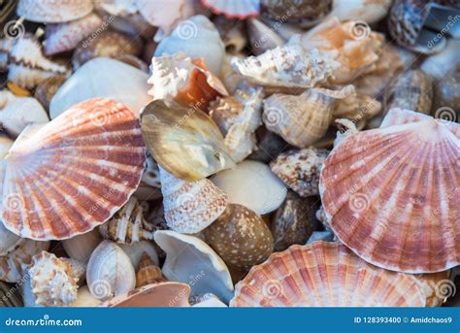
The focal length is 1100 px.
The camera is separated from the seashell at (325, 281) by 557 millimetres.
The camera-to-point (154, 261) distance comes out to 587 millimetres.
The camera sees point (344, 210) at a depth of 569 millimetres.
